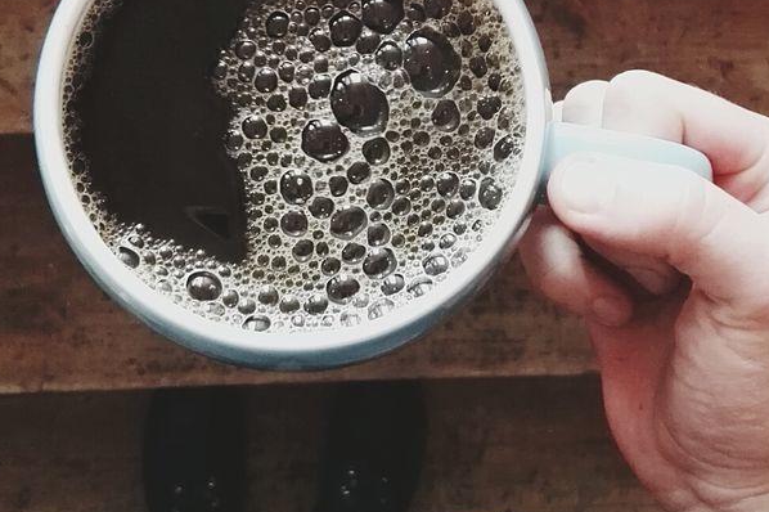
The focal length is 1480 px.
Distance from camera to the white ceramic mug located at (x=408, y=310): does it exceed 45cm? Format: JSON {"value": false}
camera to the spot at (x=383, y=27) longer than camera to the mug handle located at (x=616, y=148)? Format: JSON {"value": true}
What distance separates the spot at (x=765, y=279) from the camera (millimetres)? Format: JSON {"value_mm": 298}
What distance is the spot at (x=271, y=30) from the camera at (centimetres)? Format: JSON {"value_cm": 31.0}
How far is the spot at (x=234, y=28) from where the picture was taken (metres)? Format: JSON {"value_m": 0.309}
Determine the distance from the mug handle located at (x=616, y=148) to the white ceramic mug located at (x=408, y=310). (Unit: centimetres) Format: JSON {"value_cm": 4.8}
